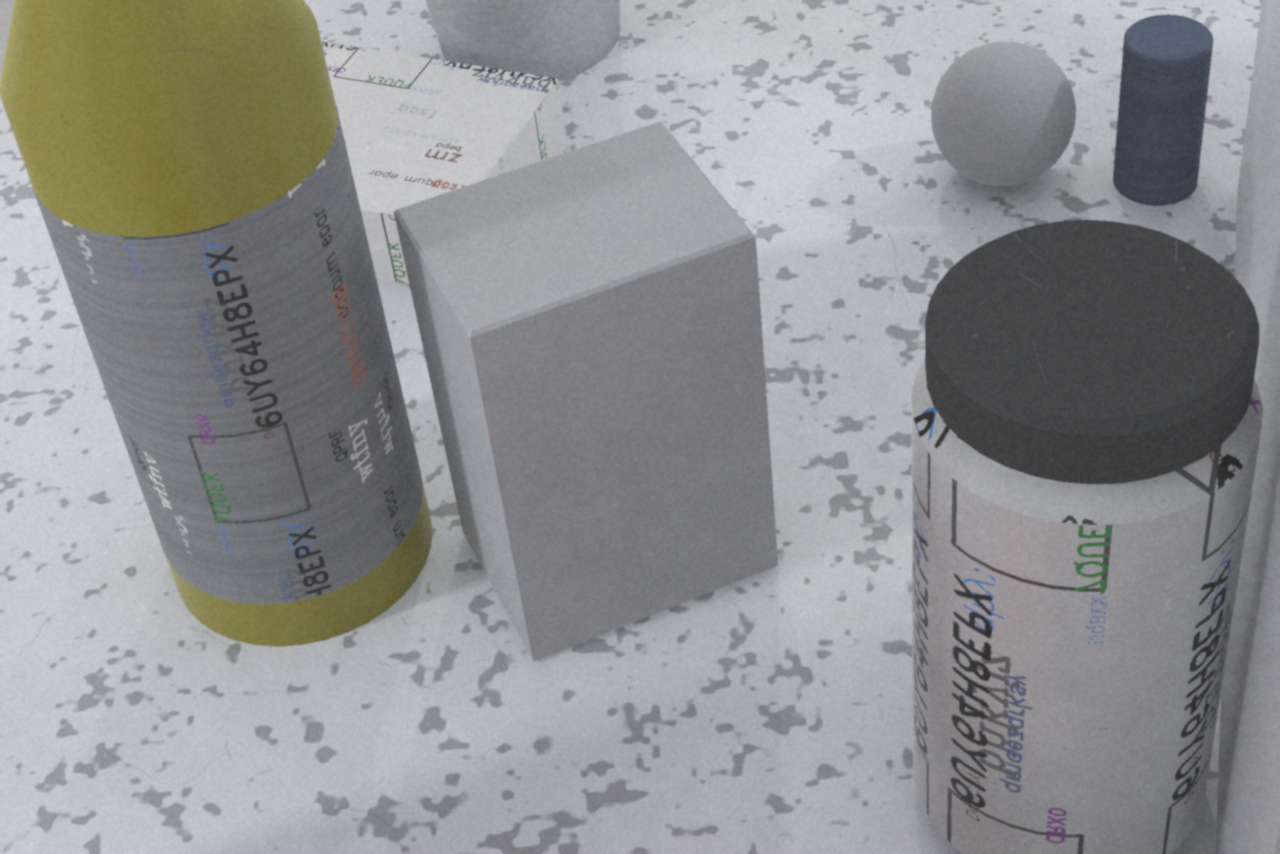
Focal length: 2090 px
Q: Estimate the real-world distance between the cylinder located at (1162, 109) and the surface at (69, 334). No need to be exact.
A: 304mm
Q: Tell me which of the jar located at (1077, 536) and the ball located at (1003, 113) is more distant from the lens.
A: The ball
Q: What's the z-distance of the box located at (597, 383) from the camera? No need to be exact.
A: 432mm
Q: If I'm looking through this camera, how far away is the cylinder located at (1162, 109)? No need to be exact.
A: 555mm
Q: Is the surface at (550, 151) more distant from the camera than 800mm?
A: No
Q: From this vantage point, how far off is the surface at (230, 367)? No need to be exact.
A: 430mm
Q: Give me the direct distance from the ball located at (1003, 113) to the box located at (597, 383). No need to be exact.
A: 184mm
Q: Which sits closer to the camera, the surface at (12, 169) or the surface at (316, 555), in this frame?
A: The surface at (316, 555)
